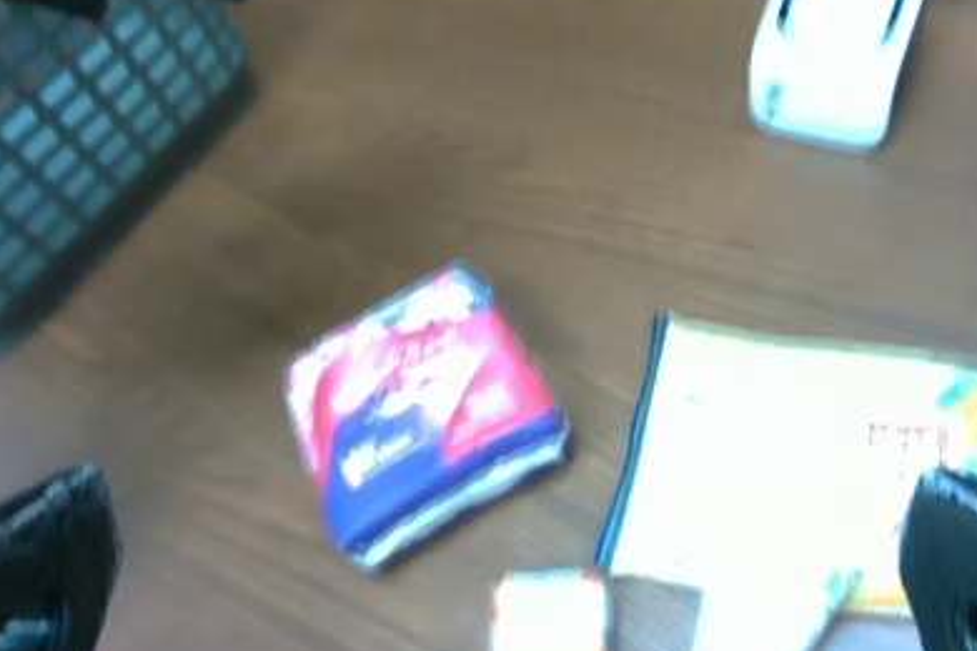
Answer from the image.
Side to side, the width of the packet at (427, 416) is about 13 cm.
